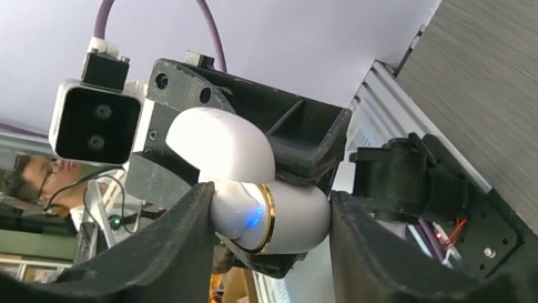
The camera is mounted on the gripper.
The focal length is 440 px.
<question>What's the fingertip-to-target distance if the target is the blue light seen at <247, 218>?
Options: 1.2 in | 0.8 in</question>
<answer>1.2 in</answer>
